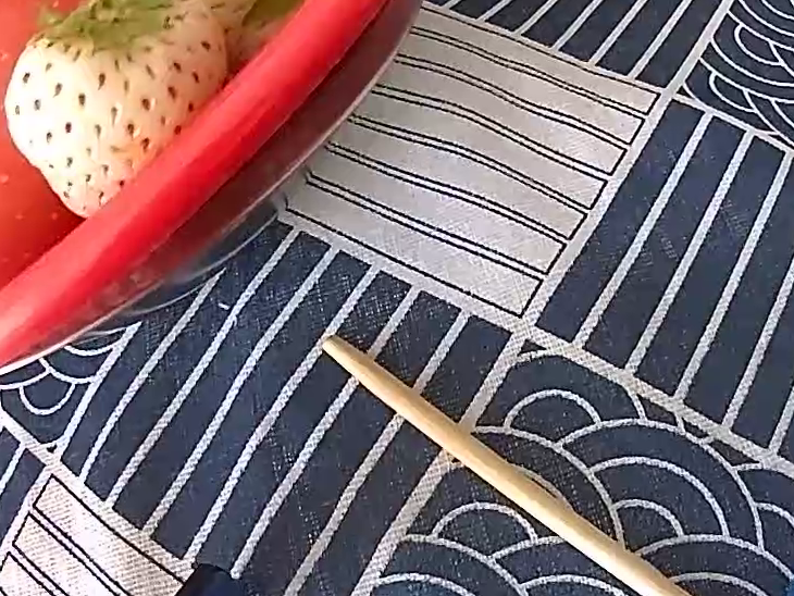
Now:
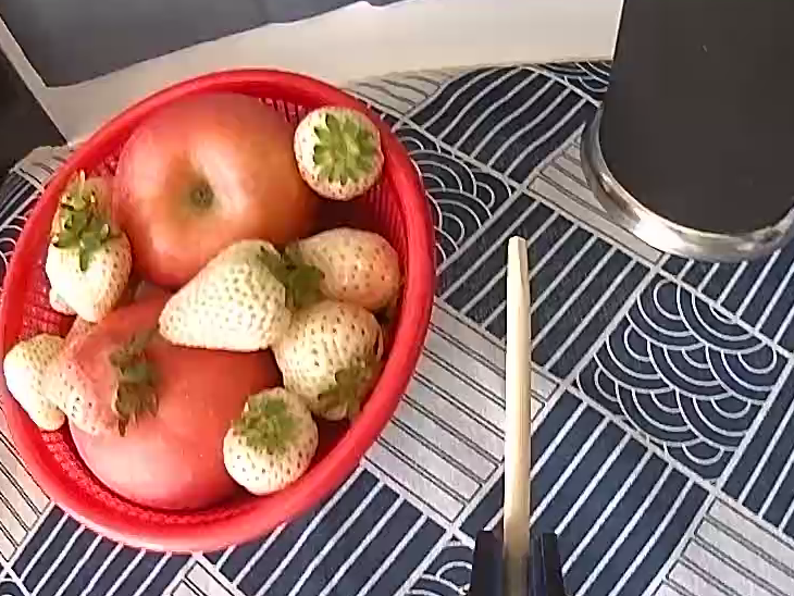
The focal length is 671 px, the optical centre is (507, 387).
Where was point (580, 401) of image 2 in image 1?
[700, 112]
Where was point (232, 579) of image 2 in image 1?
[106, 496]
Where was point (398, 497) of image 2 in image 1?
[409, 290]
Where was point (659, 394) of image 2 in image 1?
out of view
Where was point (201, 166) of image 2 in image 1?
out of view
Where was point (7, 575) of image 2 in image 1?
out of view
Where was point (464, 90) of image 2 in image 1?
out of view
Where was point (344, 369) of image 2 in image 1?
out of view
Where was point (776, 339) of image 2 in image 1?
out of view
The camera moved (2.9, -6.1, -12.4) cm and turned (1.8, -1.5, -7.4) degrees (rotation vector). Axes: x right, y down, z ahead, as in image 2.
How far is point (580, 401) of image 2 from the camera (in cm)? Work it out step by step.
Match in image 1: (700, 112)
Lens distortion: too large to triangulate
Depth ≈ 27.3 cm
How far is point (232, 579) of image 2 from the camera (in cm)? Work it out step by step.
Match in image 1: (106, 496)
Lens distortion: too large to triangulate
Depth ≈ 24.6 cm
